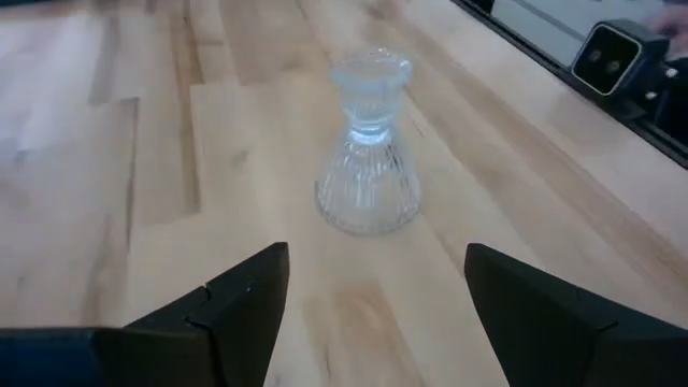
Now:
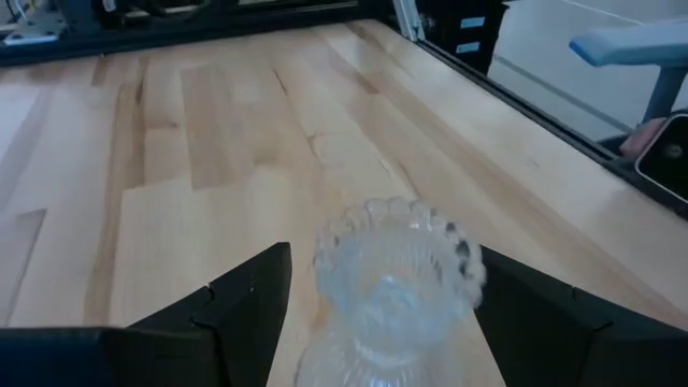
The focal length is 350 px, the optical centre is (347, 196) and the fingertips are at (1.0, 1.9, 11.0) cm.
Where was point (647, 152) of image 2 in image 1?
[580, 56]
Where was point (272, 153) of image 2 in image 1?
[296, 61]
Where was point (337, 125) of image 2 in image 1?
[348, 43]
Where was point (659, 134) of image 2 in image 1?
[587, 42]
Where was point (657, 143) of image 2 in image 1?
[586, 49]
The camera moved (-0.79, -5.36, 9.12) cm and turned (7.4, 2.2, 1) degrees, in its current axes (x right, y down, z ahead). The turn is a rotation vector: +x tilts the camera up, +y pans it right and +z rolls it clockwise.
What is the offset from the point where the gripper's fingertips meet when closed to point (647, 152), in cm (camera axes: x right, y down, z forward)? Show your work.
Same point in image 1: (580, 56)
Lens distortion: small
With the camera's turn undone = (580, 56) rotated by (-7.4, -2.2, -1) degrees = (550, 105)
Shift in x = 550 - 647 = -97 px
Pixels from centre = 550 - 347 = 203 px
Depth = (focal length × move right - pixels from centre × move ahead) / shift = (350 × (-0.79) - 203 × 9.12) / (-97) = (-276.5 - 1851.36) / (-97) = -2127.86 / (-97) = 21.9 cm
Right of the camera ≈ 19.1 cm
Down from the camera ≈ -2.8 cm
Offset = (right, down, depth) - fingertips = (19.1, -2.8, 21.9) - (1.0, 1.9, 11.0) = (18.1, -4.7, 10.9) cm
If I closed now, would that point be between the fingertips? no
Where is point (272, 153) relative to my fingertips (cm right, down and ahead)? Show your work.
Same point in image 1: (296, 61)
Lens distortion: small
With the camera's turn undone = (296, 61) rotated by (-7.4, -2.2, -1) degrees = (283, 111)
Shift in y = 111 - 153 = -42 px
Pixels from centre = 111 - 196 = -85 px
Depth = (focal length × move down - pixels from centre × move ahead) / shift = (350 × (-5.36) - (-85) × 9.12) / (-42) = (-1876 - (-775.2)) / (-42) = -1100.8 / (-42) = 26.2 cm
Right of the camera = (x - centre x) × depth / focal length = (272 - 347) × 26.2 / 350 = -5.6 cm
Down from the camera = (y - centre y) × depth / focal length = (153 - 196) × 26.2 / 350 = -3.2 cm
Offset = (right, down, depth) - fingertips = (-5.6, -3.2, 26.2) - (1.0, 1.9, 11.0) = (-6.6, -5.1, 15.2) cm
If I closed now, would that point be between the fingertips? no
